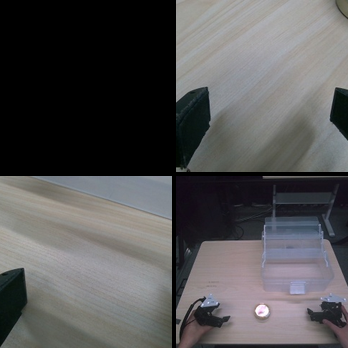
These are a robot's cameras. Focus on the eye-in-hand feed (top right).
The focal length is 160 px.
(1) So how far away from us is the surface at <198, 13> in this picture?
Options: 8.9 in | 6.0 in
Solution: 6.0 in
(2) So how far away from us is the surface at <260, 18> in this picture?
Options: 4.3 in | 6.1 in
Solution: 6.1 in
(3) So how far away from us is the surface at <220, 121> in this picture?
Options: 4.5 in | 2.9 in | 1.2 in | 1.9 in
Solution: 4.5 in
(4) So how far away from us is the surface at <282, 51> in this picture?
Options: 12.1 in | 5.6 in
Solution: 5.6 in
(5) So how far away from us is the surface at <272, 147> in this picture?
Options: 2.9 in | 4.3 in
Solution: 4.3 in
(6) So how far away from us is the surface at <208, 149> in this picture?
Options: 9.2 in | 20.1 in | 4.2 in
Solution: 4.2 in
